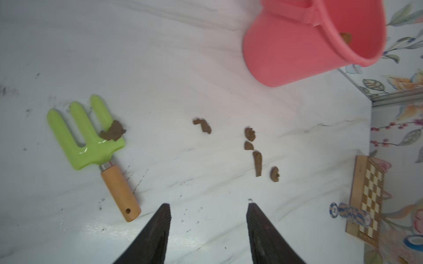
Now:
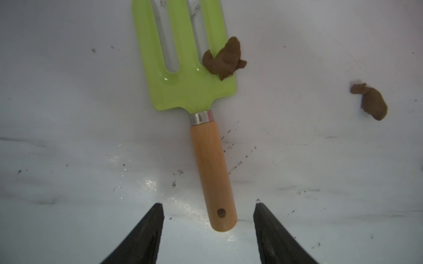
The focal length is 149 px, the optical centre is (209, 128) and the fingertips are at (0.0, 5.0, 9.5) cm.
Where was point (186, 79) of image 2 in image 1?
[91, 147]
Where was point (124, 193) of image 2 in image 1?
[65, 226]
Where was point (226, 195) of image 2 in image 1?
[129, 201]
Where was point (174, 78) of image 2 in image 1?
[84, 149]
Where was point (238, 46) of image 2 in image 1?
[119, 123]
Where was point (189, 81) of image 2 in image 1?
[94, 147]
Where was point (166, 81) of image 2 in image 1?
[79, 153]
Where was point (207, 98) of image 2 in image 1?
[108, 153]
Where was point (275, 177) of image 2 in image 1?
[165, 180]
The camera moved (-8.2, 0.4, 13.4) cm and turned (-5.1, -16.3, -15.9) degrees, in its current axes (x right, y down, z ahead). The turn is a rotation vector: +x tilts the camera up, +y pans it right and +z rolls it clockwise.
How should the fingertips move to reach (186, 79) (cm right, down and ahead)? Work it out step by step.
Same point in image 1: (91, 147)
Lens distortion: small
With the camera's turn undone = (91, 147) rotated by (5.1, 16.3, 15.9) degrees = (149, 109)
Disparity in x = 149 - 186 = -37 px
Pixels from centre = 149 - 209 = -60 px
Depth = (focal length × move right - pixels from centre × move ahead) / disparity = (149 × (-8.2) - (-60) × 13.4) / (-37) = (-1221.8 - (-804)) / (-37) = -417.8 / (-37) = 11.3 cm
Right of the camera ≈ -1.7 cm
Down from the camera ≈ -3.5 cm
Offset = (right, down, depth) - fingertips = (-1.7, -3.5, 11.3) - (0.0, 5.0, 9.5) = (-1.7, -8.5, 1.8) cm
Would the fingertips close on that exact spot? no
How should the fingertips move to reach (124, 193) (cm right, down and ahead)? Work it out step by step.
Same point in image 1: (65, 226)
Lens distortion: small, but non-square pixels can throw off triangulation
Estimated depth ≈ 12.5 cm
Right of the camera ≈ -7.2 cm
Down from the camera ≈ 5.1 cm
Offset = (right, down, depth) - fingertips = (-7.2, 5.1, 12.5) - (0.0, 5.0, 9.5) = (-7.2, 0.1, 3.0) cm
Would the fingertips close on that exact spot? no
